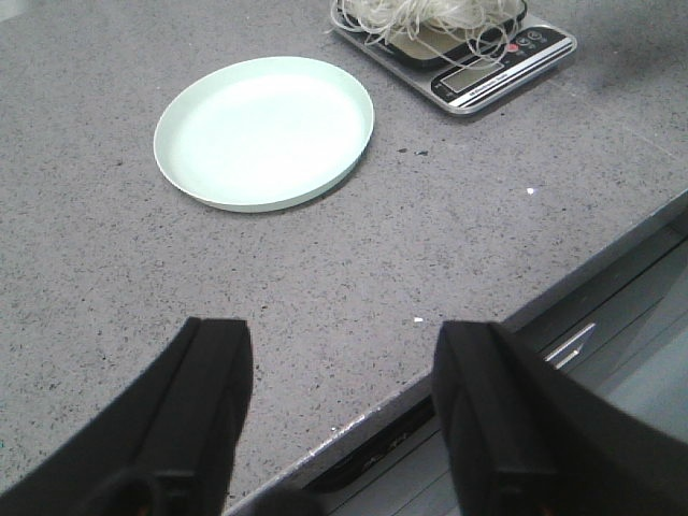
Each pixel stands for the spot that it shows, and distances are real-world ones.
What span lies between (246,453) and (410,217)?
193mm

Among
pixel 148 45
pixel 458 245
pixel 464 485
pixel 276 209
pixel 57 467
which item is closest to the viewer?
pixel 57 467

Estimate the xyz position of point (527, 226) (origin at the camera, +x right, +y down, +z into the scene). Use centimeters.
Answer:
(12.9, -0.6, 37.4)

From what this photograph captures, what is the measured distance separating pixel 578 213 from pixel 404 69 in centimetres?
19.3

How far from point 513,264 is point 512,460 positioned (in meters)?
0.292

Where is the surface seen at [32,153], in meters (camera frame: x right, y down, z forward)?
(-0.278, -0.072, 0.473)

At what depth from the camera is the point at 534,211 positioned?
1.250 ft

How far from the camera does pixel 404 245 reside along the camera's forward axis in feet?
1.222

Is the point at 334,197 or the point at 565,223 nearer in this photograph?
the point at 565,223

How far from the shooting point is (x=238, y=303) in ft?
1.167

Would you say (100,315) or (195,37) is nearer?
(100,315)

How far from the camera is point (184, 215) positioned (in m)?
0.409

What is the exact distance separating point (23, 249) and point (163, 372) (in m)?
0.378

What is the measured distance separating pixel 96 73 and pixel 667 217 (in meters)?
0.537

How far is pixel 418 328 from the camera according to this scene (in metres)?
0.332

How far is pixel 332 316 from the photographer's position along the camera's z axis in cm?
34.3

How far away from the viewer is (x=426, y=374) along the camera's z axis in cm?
31.3

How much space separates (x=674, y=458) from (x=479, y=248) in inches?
11.94

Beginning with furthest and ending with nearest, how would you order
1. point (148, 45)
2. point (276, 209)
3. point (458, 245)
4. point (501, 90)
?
point (148, 45) → point (501, 90) → point (276, 209) → point (458, 245)

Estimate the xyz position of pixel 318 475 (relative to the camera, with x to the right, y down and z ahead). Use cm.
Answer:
(-1.5, 14.3, 31.4)

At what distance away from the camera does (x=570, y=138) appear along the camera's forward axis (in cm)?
42.4

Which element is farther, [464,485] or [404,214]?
[404,214]

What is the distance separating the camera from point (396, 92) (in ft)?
1.567
